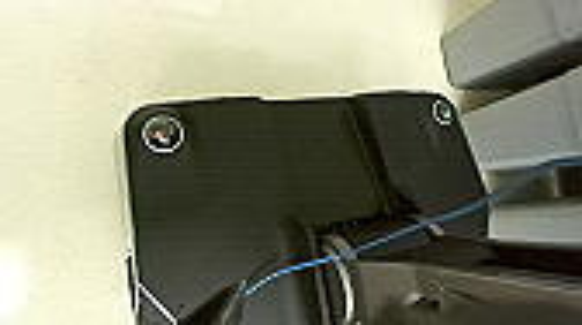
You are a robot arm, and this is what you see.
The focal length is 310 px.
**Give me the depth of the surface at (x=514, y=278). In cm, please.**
22.0 centimeters

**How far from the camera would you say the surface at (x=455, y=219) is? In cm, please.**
56.9 centimeters

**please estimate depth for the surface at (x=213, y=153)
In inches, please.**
18.1 inches

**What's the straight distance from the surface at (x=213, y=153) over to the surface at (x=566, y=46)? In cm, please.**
94.3 centimeters

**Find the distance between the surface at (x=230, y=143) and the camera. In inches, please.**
18.6 inches

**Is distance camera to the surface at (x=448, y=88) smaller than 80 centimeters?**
no

